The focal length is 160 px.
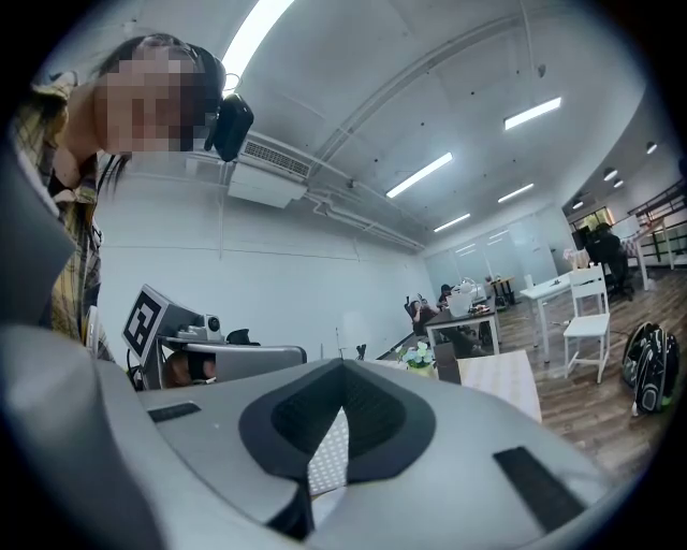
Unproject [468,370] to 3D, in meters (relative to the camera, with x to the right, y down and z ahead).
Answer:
(0.532, 0.410, 0.524)

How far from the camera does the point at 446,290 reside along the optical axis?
2732mm

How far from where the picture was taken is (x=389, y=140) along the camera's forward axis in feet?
6.928

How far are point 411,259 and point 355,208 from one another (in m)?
2.997

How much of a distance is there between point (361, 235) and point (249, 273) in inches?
100.55

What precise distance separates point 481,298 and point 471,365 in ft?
5.810

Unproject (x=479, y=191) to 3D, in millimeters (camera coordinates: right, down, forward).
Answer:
(4170, -2507, 3776)

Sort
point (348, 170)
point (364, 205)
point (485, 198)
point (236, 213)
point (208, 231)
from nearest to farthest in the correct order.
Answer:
point (208, 231), point (236, 213), point (348, 170), point (364, 205), point (485, 198)

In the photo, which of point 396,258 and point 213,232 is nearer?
point 213,232

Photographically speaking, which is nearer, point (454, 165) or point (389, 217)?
point (454, 165)

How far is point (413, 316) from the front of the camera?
2.771 meters

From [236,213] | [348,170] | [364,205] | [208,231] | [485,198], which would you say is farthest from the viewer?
[485,198]

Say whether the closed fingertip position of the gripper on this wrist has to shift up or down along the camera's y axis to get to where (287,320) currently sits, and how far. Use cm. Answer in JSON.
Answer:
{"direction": "down", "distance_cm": 54.3}

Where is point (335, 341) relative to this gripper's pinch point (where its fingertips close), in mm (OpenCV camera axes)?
(-110, 957, 2202)

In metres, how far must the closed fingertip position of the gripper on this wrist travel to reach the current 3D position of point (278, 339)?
1.981

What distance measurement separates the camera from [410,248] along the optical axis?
552.6 cm

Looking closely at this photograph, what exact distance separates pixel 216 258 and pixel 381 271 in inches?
125.85

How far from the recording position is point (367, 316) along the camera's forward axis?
2.937m

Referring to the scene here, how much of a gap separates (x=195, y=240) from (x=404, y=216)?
4.859 meters

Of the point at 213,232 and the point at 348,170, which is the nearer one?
the point at 213,232

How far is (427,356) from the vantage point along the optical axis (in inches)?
22.12

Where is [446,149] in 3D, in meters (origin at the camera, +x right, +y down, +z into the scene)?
(1.973, -2.376, 2.344)

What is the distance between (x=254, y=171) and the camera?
4.941 feet

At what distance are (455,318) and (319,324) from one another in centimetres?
173.0

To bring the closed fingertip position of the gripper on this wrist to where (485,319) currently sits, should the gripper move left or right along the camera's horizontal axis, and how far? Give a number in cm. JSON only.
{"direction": "right", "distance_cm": 137.1}

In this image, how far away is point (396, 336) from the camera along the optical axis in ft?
10.911

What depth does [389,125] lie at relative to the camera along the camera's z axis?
6.030 ft
